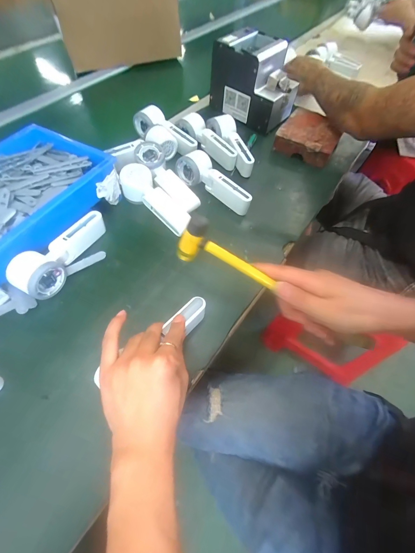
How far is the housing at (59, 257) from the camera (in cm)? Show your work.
Edges: (8, 282), (105, 225)
Real size ≈ 18.1 cm
Size in the image = √((105 - 8)² + (282 - 225)²) = 113 px
Focal length ≈ 260 px
Distance from the camera = focal length · real size / size in the image = 260 · 18.1 / 113 = 41.6 cm
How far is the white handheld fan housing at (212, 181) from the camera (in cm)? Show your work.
Edges: (182, 156), (245, 214)
Real size ≈ 17.1 cm
Size in the image = √((245 - 182)² + (214 - 156)²) = 86 px
Distance from the camera = focal length · real size / size in the image = 260 · 17.1 / 86 = 51.7 cm
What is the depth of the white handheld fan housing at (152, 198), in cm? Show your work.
Edges: (122, 168), (184, 230)
Real size ≈ 16.7 cm
Size in the image = √((184 - 122)² + (230 - 168)²) = 88 px
Distance from the camera = focal length · real size / size in the image = 260 · 16.7 / 88 = 49.3 cm
